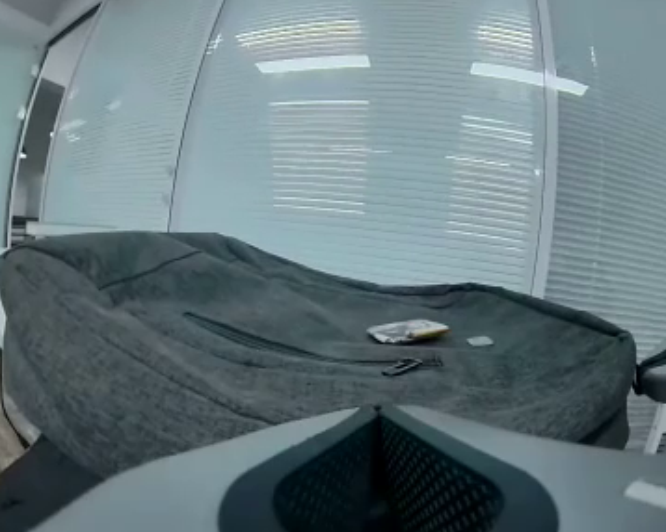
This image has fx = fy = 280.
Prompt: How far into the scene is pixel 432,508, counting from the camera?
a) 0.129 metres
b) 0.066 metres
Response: b

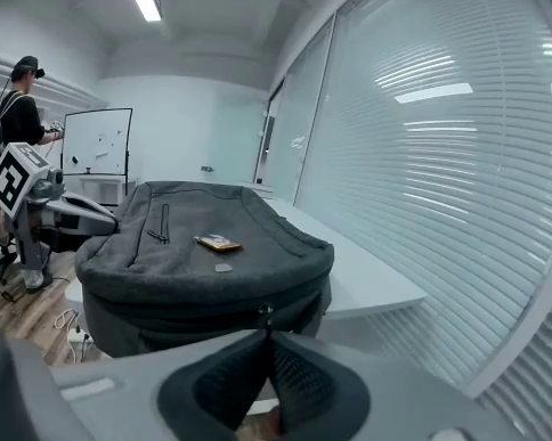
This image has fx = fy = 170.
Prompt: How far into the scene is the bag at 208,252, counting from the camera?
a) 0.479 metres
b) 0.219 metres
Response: b

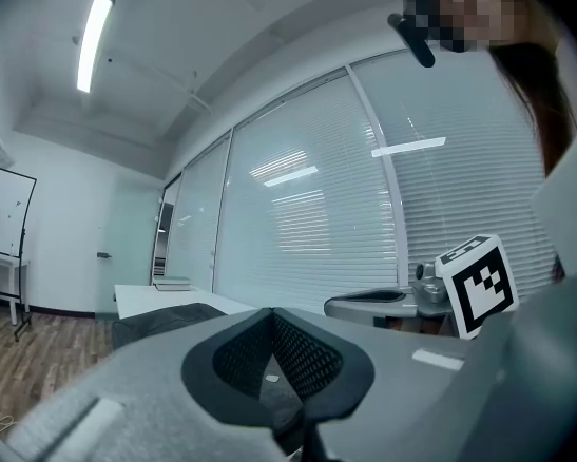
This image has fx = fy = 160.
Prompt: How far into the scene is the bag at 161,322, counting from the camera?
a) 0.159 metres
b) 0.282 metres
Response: b

